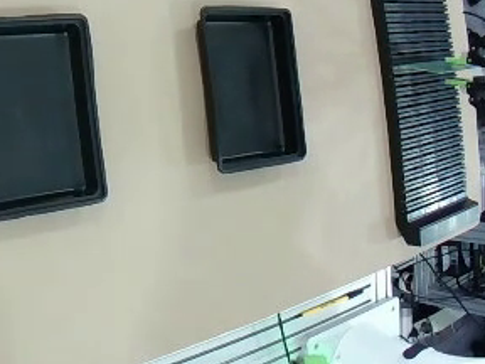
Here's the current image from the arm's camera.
Is the separation between the point at x=47, y=245 and the camera under 14 inches?
[A] No
[B] Yes
A
What's the distance to the rack at x=415, y=111 from the camera position?
[A] 7.6 inches
[B] 36.0 inches
[C] 16.6 inches
[D] 78.3 inches
B
How far apart, point to point, are the point at x=47, y=245 and the point at x=226, y=231?
[A] 8.8 inches
[B] 5.2 inches
[C] 25.8 inches
[D] 15.1 inches
A
Looking at this photo, what's the depth of the point at x=37, y=179?
[A] 40.5 inches
[B] 22.8 inches
B
What distance separates the point at x=479, y=278 from the camera?
[A] 148.5 inches
[B] 94.1 inches
B
What's the camera's distance to the point at x=443, y=211?
[A] 56.3 inches
[B] 37.8 inches
B
Depth to the point at x=226, y=231, please.
[A] 50.9 inches
[B] 28.7 inches
[C] 90.5 inches
[D] 160.6 inches
B
When you look at this picture and think about how far things are from the camera, which would you say is nearer, the point at x=233, y=175 or the point at x=479, y=256?
[A] the point at x=479, y=256
[B] the point at x=233, y=175
B
